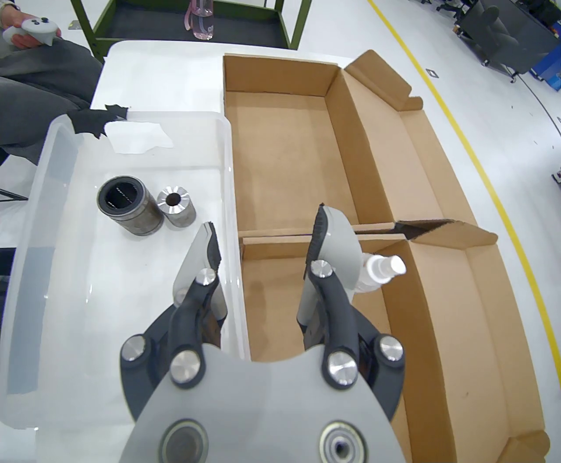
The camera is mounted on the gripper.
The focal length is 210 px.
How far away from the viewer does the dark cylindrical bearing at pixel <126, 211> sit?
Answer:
22.5 centimeters
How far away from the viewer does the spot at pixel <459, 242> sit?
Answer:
31.8 centimeters
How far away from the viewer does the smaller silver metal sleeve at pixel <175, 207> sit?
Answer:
25.4 centimeters
